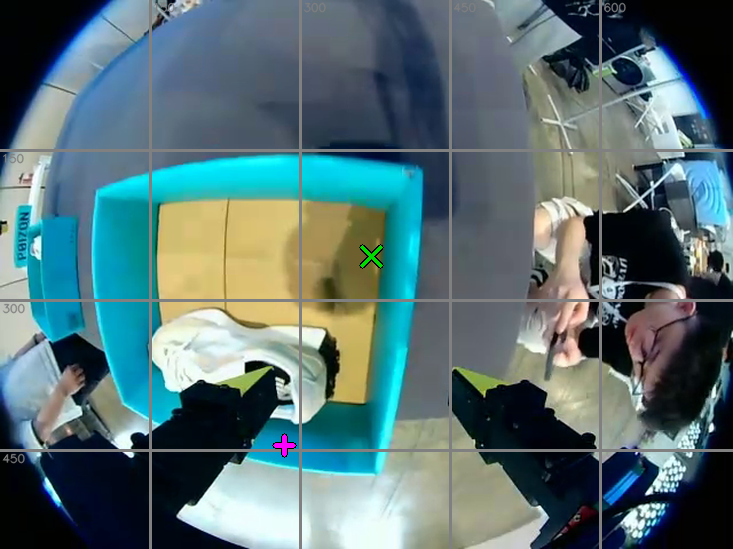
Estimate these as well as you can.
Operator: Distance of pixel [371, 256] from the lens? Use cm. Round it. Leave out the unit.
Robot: 30
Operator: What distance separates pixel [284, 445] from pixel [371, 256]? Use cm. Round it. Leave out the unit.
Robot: 25
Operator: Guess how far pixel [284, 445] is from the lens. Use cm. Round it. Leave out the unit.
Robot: 22
